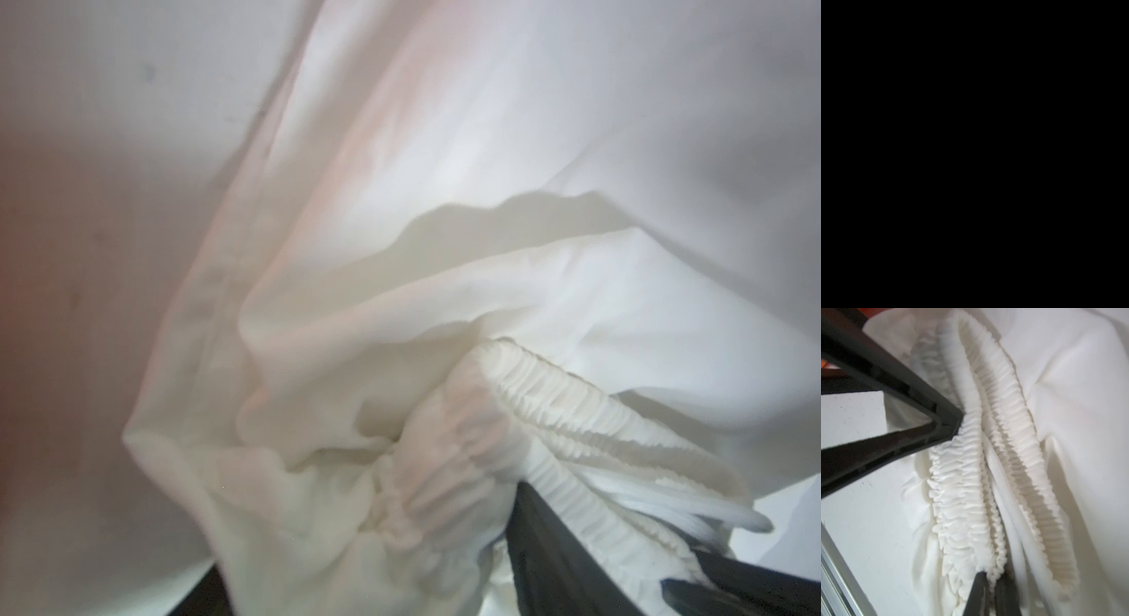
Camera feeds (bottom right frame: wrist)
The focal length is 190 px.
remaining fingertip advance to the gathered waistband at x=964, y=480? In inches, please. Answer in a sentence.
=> Projected onto the approach axis, the distance from the fingertips to the gathered waistband at x=964, y=480 comes to 1.0 inches.
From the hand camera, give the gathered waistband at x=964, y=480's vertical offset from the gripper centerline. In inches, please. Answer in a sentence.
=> To line the gripper up with the gathered waistband at x=964, y=480 in its own frame, it must move 1.6 inches up.
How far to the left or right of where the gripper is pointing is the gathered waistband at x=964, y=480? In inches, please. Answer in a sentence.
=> To be in line with the gathered waistband at x=964, y=480, the fingertips should slide 0.5 inches to the left.
